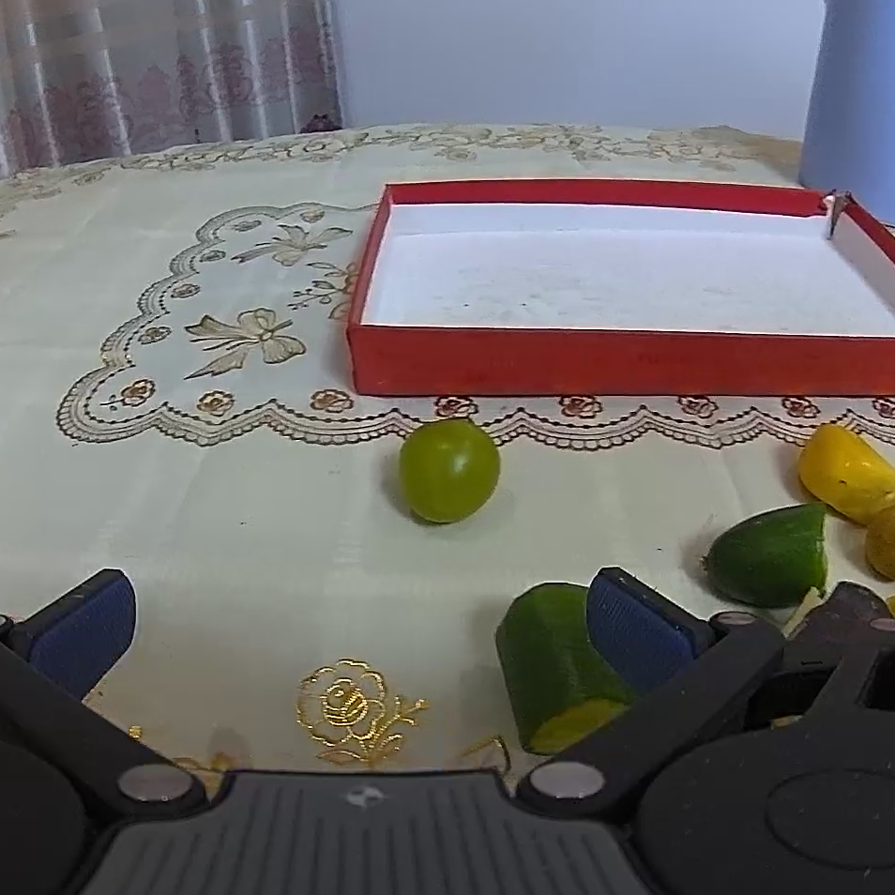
Q: Keeping the green lime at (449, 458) visible while masking the blue kettle, from which side of the image should a card slide in: left or right?
A: Right.
Q: In an unmirrored copy of the camera image, which side of the green lime would the blue kettle appear on: right or left?
A: Right.
Q: Towing the green lime and the blue kettle away from the lens together, is the blue kettle the trailing one?
A: No.
Q: Making a collage where they overlap and the real depth order is kept, which of the green lime or the blue kettle goes in front?
A: The green lime.
